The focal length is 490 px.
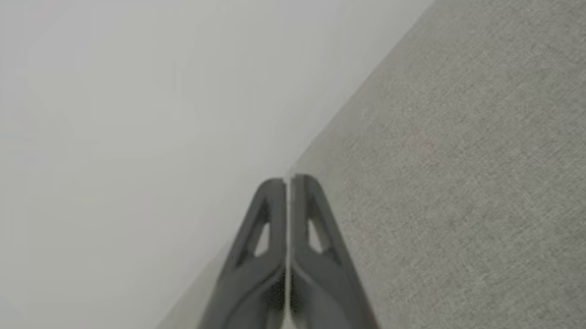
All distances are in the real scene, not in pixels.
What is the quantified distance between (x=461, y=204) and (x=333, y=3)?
429 mm

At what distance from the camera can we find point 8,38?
23.67 inches

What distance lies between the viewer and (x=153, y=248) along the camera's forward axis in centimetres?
78.5

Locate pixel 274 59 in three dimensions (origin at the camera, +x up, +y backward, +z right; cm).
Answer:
(14.2, -64.6, -2.5)

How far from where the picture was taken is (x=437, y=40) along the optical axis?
14.00 inches

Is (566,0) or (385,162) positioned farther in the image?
(385,162)

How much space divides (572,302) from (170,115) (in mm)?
573

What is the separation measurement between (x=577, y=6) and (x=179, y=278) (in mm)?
716

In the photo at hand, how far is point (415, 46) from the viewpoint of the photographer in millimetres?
379

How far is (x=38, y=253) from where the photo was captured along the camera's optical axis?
76.5 cm

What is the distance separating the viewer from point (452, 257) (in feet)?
0.789

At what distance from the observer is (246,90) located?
26.17 inches

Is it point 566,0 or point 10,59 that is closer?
point 566,0

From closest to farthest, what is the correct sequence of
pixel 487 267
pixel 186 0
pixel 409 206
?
pixel 487 267
pixel 409 206
pixel 186 0

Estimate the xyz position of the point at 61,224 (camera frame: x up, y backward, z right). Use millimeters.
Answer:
(-92, -744, -358)

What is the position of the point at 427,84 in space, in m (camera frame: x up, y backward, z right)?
(0.056, -0.338, 0.093)

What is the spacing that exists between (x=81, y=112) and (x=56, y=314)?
389mm

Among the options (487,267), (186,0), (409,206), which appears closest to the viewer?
(487,267)

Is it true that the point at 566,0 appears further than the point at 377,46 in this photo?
No

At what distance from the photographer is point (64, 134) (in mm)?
672

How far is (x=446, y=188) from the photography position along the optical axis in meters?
0.269

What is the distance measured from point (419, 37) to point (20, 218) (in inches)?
25.55

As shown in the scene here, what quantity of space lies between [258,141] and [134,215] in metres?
0.229
